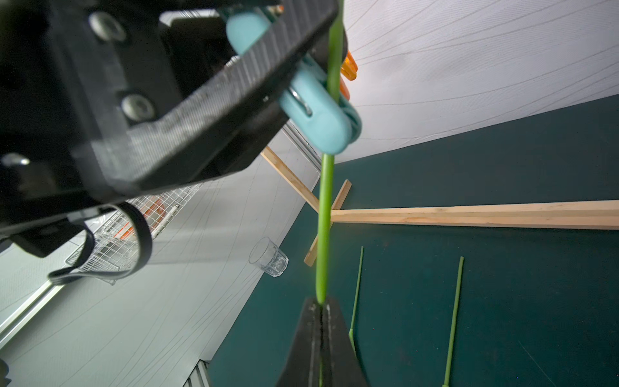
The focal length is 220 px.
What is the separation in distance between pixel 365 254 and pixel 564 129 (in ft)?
1.358

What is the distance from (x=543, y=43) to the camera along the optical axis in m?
0.373

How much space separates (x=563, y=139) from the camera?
1.216ft

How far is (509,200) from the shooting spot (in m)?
0.361

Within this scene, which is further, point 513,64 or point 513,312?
point 513,64

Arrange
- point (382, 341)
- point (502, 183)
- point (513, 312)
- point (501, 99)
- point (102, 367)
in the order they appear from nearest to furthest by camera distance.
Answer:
point (513, 312), point (382, 341), point (502, 183), point (501, 99), point (102, 367)

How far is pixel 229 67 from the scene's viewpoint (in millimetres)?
63

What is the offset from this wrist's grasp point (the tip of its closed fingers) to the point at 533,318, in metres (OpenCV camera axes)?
(0.255, 0.092, 0.160)

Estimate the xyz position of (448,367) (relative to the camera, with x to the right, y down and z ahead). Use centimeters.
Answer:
(16.6, 21.0, 27.2)

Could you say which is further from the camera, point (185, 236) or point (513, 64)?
point (185, 236)

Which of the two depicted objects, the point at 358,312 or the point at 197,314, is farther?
the point at 197,314

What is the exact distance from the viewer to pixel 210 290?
67.2 cm

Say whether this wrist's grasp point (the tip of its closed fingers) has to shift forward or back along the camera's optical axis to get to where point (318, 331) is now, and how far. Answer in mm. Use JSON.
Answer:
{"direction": "back", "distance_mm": 19}

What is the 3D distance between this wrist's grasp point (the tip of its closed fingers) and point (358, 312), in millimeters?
354

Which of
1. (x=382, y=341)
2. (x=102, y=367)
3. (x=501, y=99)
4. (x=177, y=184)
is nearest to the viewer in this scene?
(x=177, y=184)

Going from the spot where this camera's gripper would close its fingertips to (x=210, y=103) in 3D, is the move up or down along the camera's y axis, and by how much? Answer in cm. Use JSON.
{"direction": "up", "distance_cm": 7.4}

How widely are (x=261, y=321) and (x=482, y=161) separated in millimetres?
619

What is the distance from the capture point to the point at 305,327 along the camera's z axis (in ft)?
0.254

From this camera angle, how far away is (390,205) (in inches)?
21.07

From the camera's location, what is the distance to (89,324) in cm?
53.1

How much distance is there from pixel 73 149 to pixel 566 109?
0.650 metres

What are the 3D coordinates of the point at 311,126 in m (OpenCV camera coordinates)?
(-0.002, -0.020, 0.073)

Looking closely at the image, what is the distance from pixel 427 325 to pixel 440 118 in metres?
0.459

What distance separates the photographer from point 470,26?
0.411 meters

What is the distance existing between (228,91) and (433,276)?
403 mm

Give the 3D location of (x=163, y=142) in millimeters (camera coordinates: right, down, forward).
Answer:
(-45, -13, 64)

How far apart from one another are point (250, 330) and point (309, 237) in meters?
0.273
